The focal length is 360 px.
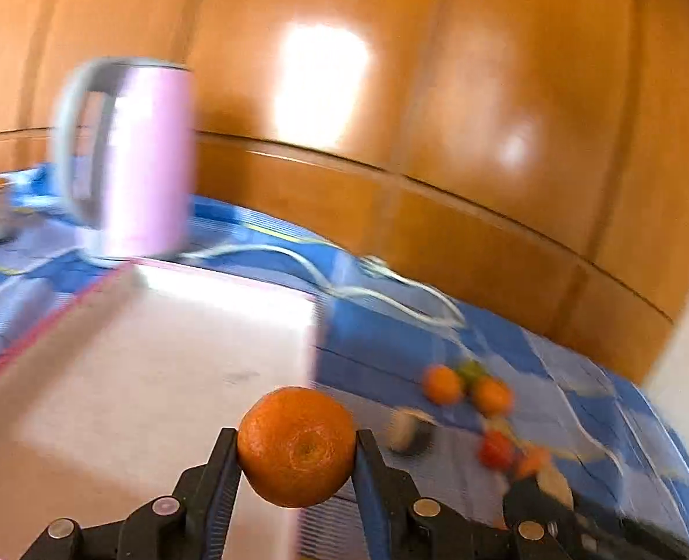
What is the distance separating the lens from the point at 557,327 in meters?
0.603

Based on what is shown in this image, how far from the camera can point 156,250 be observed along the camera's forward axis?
14.51 inches

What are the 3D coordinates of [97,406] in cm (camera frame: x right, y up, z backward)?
(-15.1, -7.3, -17.0)

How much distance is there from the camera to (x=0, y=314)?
0.208 meters

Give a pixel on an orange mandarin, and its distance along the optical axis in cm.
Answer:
[296, 446], 9.3 cm

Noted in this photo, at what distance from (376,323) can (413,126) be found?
322mm

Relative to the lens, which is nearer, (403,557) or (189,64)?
(403,557)

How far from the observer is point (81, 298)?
0.748 feet

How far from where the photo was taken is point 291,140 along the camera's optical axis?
52.5 centimetres

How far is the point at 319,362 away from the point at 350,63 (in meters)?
0.449

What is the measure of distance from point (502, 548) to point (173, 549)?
0.075 m

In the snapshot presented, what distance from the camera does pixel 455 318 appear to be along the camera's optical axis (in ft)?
1.600

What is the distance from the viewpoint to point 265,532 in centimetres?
13.7

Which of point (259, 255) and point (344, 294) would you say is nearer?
point (344, 294)

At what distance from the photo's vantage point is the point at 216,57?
476 millimetres

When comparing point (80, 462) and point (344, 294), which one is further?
point (344, 294)

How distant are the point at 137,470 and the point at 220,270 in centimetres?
28.4

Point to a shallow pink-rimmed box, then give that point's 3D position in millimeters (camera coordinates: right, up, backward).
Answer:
(112, 358), at (-168, -52, -214)

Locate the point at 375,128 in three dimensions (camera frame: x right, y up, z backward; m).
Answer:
(0.052, 0.235, -0.516)
